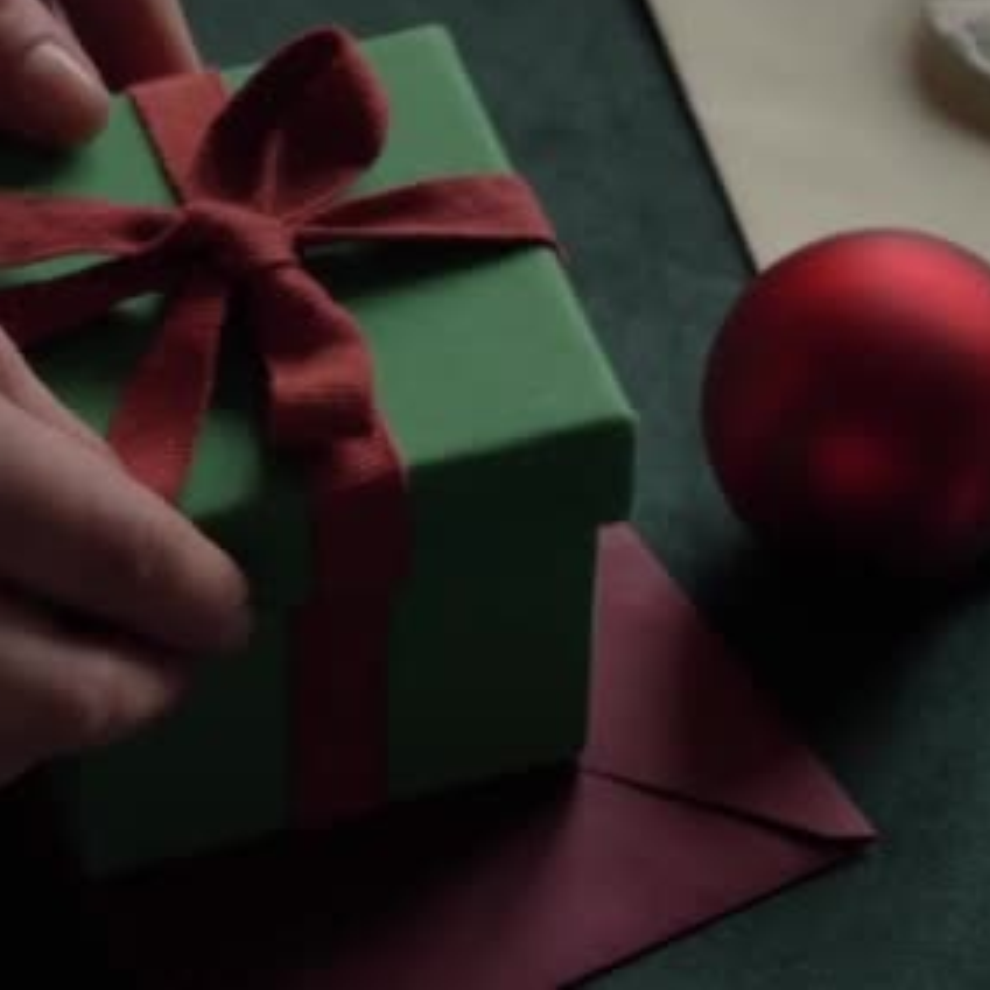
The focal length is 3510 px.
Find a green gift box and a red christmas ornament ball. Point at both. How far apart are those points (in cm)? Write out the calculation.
Green gift box: pixel (453, 435), depth ≈ 54.3 cm
Red christmas ornament ball: pixel (883, 404), depth ≈ 59.2 cm
Gap in the image plane ≈ 7.7 cm
Depth gap = 59.2 − 54.3 = 4.9 cm
Straight-line distance = √(gap in the image plane² + depth gap²) = √(7.7² + 4.9²) = 9.1 cm
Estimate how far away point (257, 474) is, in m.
0.541
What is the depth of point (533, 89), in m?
0.719
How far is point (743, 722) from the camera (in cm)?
61.1
